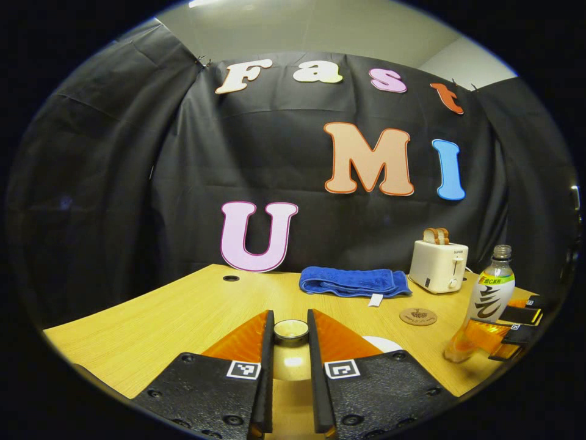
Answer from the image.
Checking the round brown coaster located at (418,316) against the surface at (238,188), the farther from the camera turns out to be the surface at (238,188).
